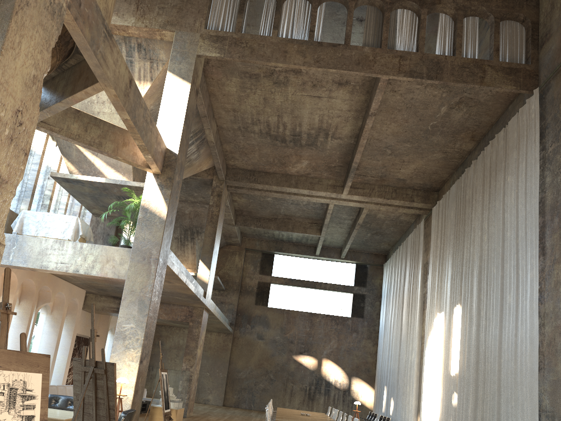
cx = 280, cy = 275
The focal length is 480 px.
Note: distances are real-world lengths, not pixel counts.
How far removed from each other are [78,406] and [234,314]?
2166cm

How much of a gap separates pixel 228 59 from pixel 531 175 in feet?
24.2

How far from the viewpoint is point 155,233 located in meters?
10.3

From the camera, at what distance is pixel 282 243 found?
90.0ft

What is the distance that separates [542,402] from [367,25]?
9.44 meters

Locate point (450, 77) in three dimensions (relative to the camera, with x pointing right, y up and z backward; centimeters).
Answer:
(395, 460, -1118)

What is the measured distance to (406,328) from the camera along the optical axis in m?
20.1

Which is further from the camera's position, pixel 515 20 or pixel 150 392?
pixel 150 392

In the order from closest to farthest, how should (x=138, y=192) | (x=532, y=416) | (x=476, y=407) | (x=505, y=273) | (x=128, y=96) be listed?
(x=128, y=96) → (x=532, y=416) → (x=505, y=273) → (x=476, y=407) → (x=138, y=192)

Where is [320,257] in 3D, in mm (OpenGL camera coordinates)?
(2250, 1035, -27279)

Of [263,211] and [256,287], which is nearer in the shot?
[263,211]

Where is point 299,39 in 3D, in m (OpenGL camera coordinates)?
(0.46, 5.80, -11.82)

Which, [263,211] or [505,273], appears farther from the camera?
[263,211]

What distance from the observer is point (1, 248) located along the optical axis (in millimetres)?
3765

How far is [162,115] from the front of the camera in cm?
1096

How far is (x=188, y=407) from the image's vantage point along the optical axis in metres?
16.7

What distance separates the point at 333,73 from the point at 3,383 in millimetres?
11243

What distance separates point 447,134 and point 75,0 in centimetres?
1122

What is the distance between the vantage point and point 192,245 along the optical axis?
23760mm

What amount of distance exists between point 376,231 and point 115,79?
17.6 meters

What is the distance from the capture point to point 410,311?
19.6 meters

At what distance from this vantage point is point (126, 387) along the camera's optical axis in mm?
9639

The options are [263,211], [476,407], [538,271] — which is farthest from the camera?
[263,211]
